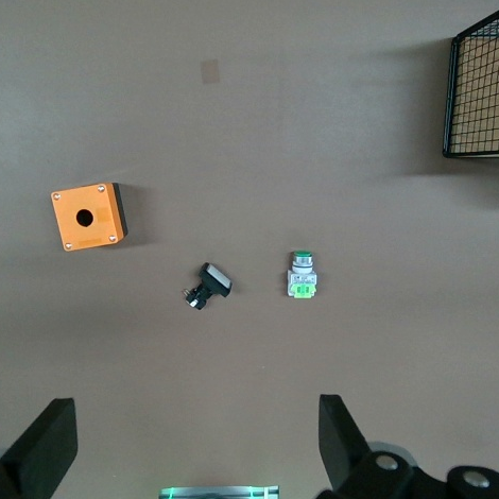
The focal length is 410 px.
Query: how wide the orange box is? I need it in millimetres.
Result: Measured across, the orange box comes to 82mm.
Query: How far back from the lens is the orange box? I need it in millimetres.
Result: In this image, the depth of the orange box is roughly 520mm.
